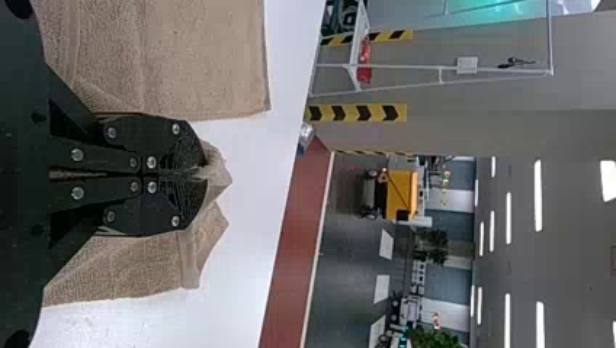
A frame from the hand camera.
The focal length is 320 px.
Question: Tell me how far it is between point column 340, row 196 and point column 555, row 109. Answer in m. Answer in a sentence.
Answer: The distance is about 2.28 m.

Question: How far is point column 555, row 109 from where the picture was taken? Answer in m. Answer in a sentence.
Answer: Its depth is about 1.82 m.

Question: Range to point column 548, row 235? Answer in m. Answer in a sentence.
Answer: It's roughly 4.98 m from the lens.

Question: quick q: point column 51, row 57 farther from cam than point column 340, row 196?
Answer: No

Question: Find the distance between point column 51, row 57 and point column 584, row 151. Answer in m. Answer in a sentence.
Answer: They're about 2.92 m apart.

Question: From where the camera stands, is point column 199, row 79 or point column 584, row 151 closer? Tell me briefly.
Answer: Point column 199, row 79.

